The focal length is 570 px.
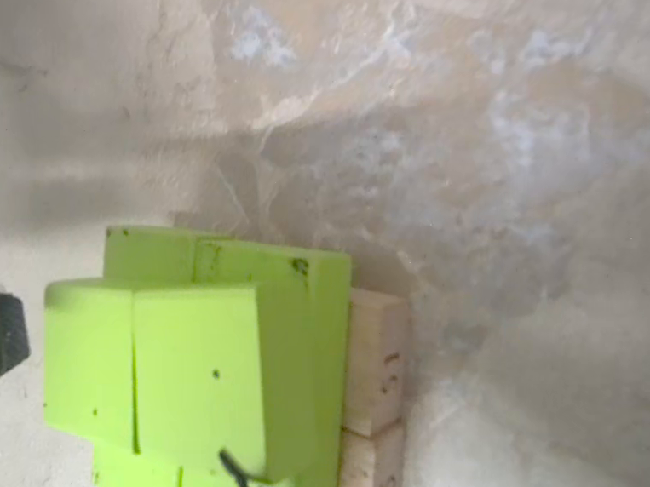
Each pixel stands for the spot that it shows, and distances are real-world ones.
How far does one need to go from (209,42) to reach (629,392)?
0.402 feet

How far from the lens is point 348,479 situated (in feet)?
0.390

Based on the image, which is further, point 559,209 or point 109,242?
point 109,242

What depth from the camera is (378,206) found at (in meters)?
0.132

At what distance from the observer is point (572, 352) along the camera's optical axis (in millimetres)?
113

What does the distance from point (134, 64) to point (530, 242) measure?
4.88 inches

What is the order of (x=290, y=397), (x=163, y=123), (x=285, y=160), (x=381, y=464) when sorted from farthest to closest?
1. (x=163, y=123)
2. (x=285, y=160)
3. (x=381, y=464)
4. (x=290, y=397)

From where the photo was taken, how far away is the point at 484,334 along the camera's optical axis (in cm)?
12.1

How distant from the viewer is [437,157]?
0.125 m

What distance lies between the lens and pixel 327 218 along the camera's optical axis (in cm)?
13.8

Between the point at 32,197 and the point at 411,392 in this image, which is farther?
the point at 32,197

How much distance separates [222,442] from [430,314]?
0.167 ft

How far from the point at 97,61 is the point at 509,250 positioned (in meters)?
0.139

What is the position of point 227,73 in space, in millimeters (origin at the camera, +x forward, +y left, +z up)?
(153, 27, 43)

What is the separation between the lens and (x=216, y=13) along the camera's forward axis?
0.154 metres

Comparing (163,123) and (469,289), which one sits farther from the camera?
(163,123)

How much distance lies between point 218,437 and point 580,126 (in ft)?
0.273

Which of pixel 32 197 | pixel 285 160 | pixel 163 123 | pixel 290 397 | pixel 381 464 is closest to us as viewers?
pixel 290 397

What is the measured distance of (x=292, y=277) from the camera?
0.107m

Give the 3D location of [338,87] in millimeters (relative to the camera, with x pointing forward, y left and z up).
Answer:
(136, -2, 35)

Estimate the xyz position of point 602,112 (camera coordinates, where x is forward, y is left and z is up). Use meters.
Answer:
(0.110, -0.049, 0.022)

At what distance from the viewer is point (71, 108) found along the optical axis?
7.36 inches

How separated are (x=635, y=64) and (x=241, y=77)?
88 mm
